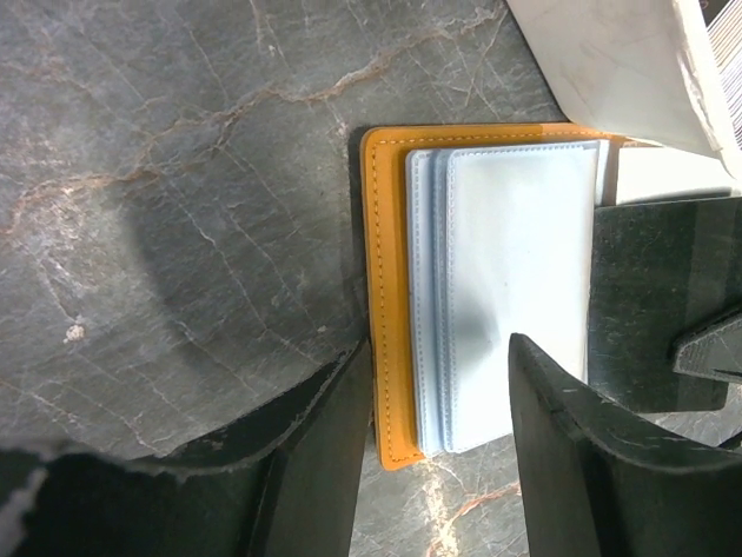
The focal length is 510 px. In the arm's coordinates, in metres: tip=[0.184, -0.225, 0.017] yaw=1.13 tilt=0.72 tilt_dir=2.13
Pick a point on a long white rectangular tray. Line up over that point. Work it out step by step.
Long white rectangular tray: at (607, 59)
Spot straight below the gripper: (434, 345)
Error right in the image ≈ 0.034 m
Error up in the image ≈ 0.077 m
Image right, in the arm's axes = (cos(yaw), sin(yaw)) = (cos(1.13), sin(1.13)) = (0.427, 0.904)
Image up, in the arm's axes = (-sin(yaw), cos(yaw)) = (-0.904, 0.427)
Move = error right × image right + error up × image up = 0.034 × (0.427, 0.904) + 0.077 × (-0.904, 0.427) = (-0.055, 0.064) m
New position = tip + move = (0.184, -0.225) + (-0.055, 0.064) = (0.129, -0.161) m
Distance to move = √((-0.055)² + 0.064²) = 0.084 m
Lined up to begin with (within 0.02 m)? 0.084 ≥ 0.02, so no
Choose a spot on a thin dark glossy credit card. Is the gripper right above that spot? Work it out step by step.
Thin dark glossy credit card: at (667, 300)
Spot straight below the gripper: (434, 345)
Error right in the image ≈ 0.089 m
Error up in the image ≈ 0.002 m
Image right, in the arm's axes = (cos(yaw), sin(yaw)) = (cos(1.13), sin(1.13)) = (0.427, 0.904)
Image up, in the arm's axes = (-sin(yaw), cos(yaw)) = (-0.904, 0.427)
Move = error right × image right + error up × image up = 0.089 × (0.427, 0.904) + 0.002 × (-0.904, 0.427) = (0.036, 0.081) m
New position = tip + move = (0.184, -0.225) + (0.036, 0.081) = (0.220, -0.144) m
Distance to move = √(0.036² + 0.081²) = 0.089 m
Lined up (within 0.02 m)? 0.089 ≥ 0.02, so no
